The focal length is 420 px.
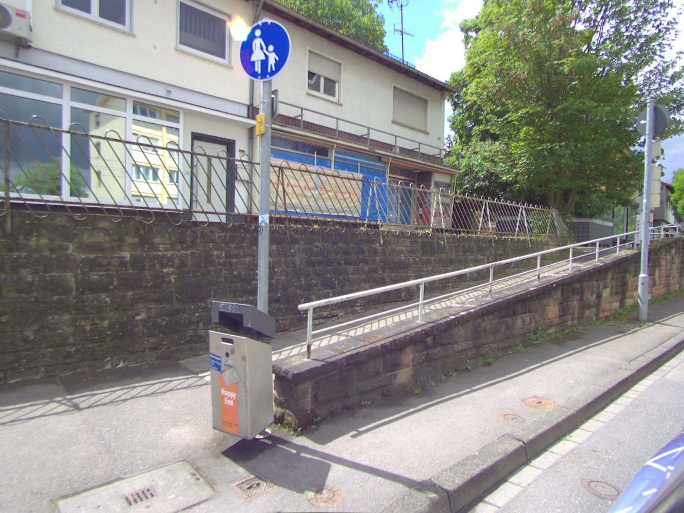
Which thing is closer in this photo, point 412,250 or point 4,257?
point 4,257

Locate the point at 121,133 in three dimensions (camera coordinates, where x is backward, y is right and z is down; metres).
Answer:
(-4.72, -2.53, -1.36)

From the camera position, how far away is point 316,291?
648 centimetres

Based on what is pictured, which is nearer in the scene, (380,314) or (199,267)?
(199,267)

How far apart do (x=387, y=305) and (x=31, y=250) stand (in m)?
5.19

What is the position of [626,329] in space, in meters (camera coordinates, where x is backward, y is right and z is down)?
(-7.61, 4.89, 1.22)

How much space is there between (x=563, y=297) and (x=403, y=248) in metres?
2.71

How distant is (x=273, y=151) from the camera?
3.10 m

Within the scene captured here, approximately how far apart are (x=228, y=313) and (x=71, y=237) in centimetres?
196

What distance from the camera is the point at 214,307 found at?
5325 mm

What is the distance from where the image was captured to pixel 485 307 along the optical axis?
511 centimetres

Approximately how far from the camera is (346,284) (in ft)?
22.9

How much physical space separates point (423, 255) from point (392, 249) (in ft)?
3.21

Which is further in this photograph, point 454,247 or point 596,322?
point 454,247

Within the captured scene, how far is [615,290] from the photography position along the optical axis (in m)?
9.07

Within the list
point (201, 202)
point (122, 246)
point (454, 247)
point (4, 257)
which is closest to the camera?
point (4, 257)

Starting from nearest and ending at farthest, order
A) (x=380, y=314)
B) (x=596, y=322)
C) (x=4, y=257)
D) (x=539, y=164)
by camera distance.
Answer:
(x=4, y=257) < (x=380, y=314) < (x=596, y=322) < (x=539, y=164)

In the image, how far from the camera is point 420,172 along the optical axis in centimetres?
1830

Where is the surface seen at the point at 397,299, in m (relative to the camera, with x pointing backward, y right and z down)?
(-7.74, 0.99, 0.75)

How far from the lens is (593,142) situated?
12323 millimetres

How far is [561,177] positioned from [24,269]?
522 inches

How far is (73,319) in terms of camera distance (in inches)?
166

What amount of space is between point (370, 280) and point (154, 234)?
3.70m
